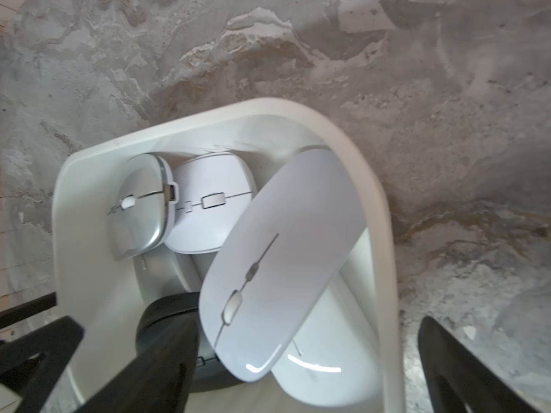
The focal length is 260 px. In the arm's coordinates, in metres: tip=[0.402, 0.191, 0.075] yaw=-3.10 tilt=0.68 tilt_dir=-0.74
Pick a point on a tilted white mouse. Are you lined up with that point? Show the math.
Tilted white mouse: pixel (285, 259)
Where the gripper would land if it went straight down: (362, 277)
Error right in the image: about -0.019 m
Error up in the image: about 0.019 m
Image right, in the arm's axes = (cos(yaw), sin(yaw)) = (cos(-3.10), sin(-3.10)) = (-0.999, -0.042)
Image up, in the arm's axes = (-sin(yaw), cos(yaw)) = (0.042, -0.999)
Move = error right * image right + error up * image up = -0.019 * (-0.999, -0.042) + 0.019 * (0.042, -0.999) = (0.020, -0.018) m
New position = tip + move = (0.402, 0.191) + (0.020, -0.018) = (0.422, 0.173) m
Distance to move = sqrt(0.020^2 + (-0.018)^2) = 0.027 m
Lined up (within 0.02 m)? 0.027 >= 0.02, so no
